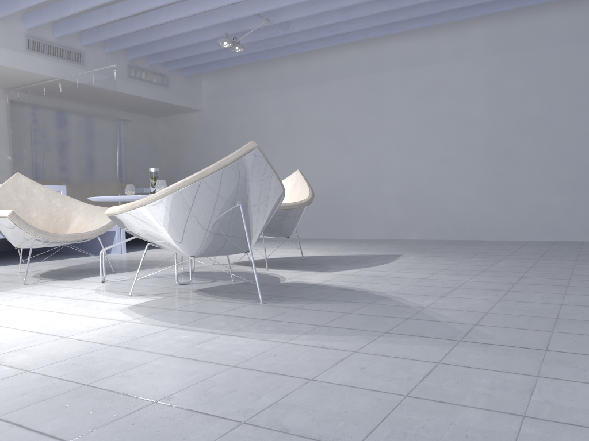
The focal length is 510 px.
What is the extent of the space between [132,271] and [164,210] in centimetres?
162

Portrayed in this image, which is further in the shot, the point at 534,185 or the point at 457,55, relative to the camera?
the point at 457,55

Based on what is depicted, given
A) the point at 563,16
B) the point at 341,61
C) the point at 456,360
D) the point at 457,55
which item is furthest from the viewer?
the point at 341,61

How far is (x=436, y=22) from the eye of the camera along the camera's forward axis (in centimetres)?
570

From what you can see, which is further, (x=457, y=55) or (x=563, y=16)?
(x=457, y=55)

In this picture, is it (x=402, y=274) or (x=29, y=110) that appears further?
(x=29, y=110)

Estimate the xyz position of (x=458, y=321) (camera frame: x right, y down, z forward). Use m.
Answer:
(0.62, 0.38, 1.91)

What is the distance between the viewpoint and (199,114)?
26.5 ft

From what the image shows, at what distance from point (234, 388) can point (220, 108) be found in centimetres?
701

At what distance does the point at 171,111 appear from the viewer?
8037mm

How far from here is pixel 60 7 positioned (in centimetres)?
521

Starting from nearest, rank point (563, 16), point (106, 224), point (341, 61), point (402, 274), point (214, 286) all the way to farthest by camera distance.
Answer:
point (214, 286)
point (402, 274)
point (106, 224)
point (563, 16)
point (341, 61)

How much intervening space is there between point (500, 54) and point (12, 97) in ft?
19.5

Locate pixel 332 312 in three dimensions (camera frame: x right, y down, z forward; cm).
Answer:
(16, 38, 212)

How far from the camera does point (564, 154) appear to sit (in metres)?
5.50

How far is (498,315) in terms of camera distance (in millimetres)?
1990

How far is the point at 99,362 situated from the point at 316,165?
18.8 ft

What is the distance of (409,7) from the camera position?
5.49 meters

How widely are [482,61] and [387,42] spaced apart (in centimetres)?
123

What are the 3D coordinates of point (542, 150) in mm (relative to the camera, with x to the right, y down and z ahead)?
(2725, -774, 5601)

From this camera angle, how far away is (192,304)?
240 cm

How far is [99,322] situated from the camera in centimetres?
205

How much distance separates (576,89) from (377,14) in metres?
2.28
